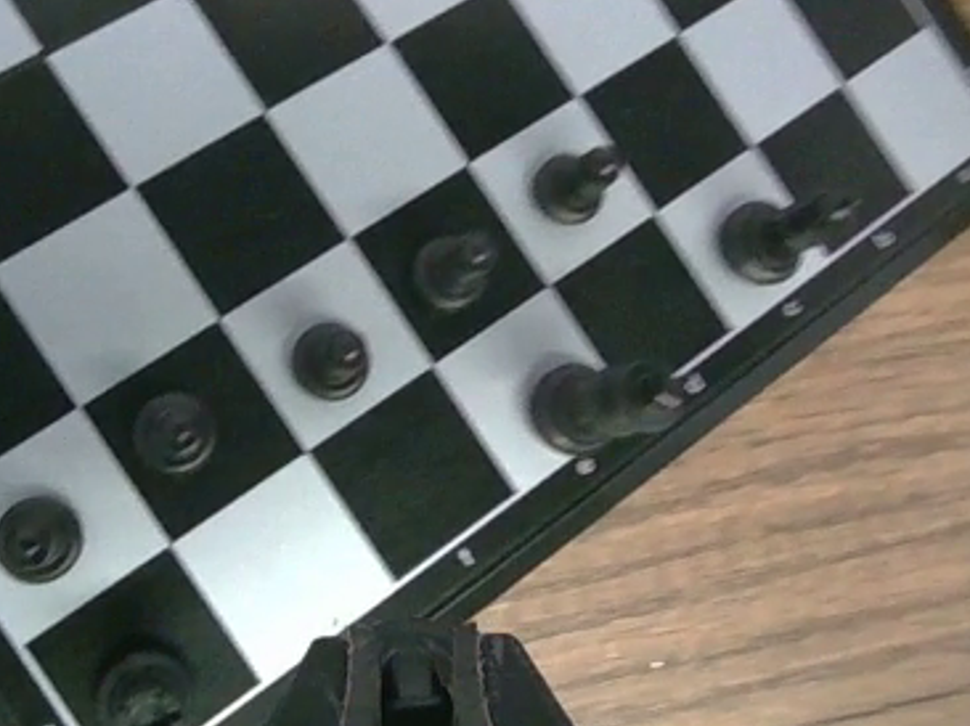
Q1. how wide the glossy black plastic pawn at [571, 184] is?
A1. Approximately 14 mm.

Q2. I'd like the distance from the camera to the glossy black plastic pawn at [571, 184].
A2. Approximately 219 mm.

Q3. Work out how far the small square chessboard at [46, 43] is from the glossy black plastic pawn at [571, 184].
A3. Approximately 111 mm.

